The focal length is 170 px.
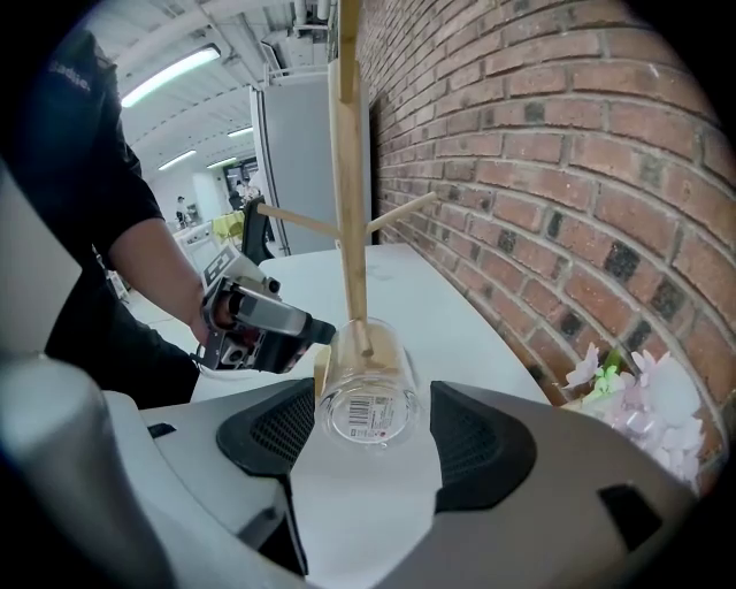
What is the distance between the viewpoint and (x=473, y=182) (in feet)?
1.023

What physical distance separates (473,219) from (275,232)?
91.2 cm

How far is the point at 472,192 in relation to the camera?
326mm

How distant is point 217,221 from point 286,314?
12.579 feet

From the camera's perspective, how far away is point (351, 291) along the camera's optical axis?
0.163 metres

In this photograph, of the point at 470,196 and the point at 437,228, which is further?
the point at 437,228

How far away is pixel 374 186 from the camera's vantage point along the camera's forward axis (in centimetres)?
100.0

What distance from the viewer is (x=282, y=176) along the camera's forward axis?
2.285ft

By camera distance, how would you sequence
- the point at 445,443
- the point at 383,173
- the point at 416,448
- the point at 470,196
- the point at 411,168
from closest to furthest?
the point at 445,443
the point at 416,448
the point at 470,196
the point at 411,168
the point at 383,173

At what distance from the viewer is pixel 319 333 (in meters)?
0.170

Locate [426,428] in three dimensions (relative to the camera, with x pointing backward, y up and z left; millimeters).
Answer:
(-198, -177, -77)

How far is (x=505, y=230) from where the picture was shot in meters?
0.271

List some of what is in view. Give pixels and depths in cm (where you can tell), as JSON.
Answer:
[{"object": "brick wall", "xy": [551, 173]}, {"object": "pole", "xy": [346, 173], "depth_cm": 10.3}]

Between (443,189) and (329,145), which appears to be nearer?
(443,189)

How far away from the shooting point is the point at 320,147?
0.666m

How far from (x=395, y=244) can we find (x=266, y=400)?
725 millimetres

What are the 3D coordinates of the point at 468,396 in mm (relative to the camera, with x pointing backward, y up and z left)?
(-63, -42, -43)

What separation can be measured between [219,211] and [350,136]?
6024 mm
